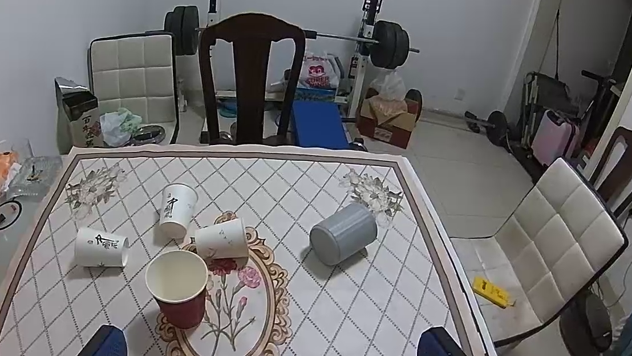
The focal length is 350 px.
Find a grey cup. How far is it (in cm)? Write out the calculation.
Location: (341, 232)
Edge pixels: (314, 253), (373, 216)
Size in pixels = √((373 - 314)² + (253 - 216)²) = 70 px
Real size ≈ 12.5 cm
Distance from the camera = focal length · real size / size in pixels = 350 · 12.5 / 70 = 62.5 cm
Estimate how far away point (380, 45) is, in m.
1.888
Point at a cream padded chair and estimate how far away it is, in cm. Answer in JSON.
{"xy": [554, 245], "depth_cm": 84.5}
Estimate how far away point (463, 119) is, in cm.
265.3
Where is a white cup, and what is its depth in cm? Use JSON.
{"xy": [221, 240], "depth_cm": 57.7}
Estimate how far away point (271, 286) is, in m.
0.586
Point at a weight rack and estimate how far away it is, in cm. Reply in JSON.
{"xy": [373, 34], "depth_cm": 190.9}
